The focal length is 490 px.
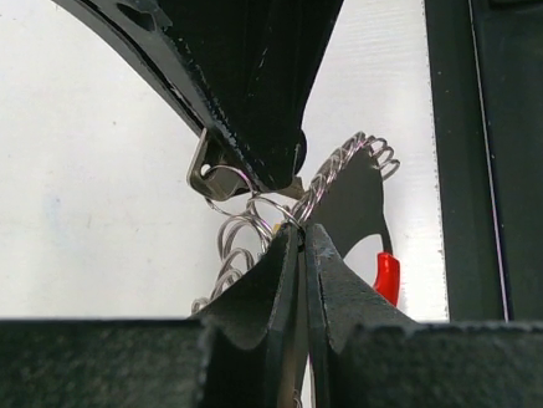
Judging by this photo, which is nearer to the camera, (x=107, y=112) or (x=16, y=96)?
(x=107, y=112)

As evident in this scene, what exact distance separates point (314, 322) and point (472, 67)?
33.1 cm

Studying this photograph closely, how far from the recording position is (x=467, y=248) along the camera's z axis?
31.4 cm

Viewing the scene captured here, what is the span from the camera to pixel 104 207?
0.393 metres

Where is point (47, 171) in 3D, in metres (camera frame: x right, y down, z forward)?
(-0.185, -0.028, 0.418)

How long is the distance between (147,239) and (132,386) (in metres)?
0.352

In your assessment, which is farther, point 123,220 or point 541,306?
point 123,220

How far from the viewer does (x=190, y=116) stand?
0.145m

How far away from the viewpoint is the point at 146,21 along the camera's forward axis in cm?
10.9

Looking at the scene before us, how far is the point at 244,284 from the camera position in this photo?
9.8cm

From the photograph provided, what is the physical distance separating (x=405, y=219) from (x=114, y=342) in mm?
311

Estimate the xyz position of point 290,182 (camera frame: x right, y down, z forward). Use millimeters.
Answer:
(7, -8, 168)

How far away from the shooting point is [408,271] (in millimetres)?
318

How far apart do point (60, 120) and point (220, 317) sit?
1.314 ft

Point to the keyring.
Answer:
(250, 219)

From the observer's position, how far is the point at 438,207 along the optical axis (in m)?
0.326

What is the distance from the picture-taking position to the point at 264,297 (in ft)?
0.297

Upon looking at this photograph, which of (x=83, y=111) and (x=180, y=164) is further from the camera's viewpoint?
(x=83, y=111)
